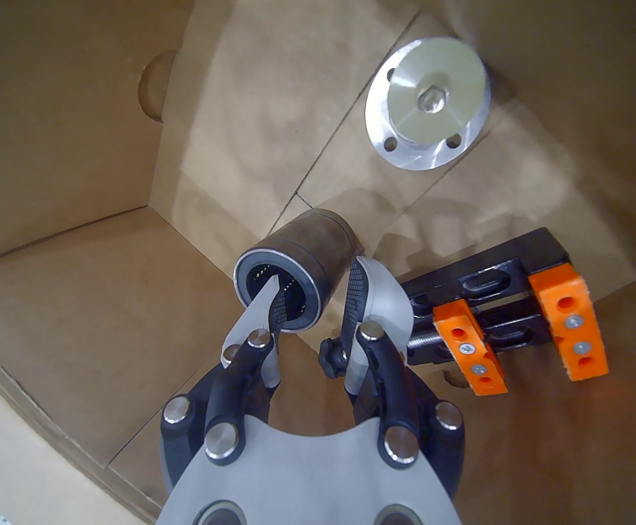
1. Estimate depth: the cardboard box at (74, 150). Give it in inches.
About 5.2 in.
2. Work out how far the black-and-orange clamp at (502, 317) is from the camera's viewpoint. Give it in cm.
About 13.6 cm.
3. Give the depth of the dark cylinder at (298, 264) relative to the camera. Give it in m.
About 0.113 m.
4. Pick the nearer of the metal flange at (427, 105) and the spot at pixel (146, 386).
The metal flange at (427, 105).
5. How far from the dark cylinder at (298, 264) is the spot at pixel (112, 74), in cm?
About 14.7 cm.
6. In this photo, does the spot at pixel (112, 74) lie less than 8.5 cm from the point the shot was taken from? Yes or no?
No.
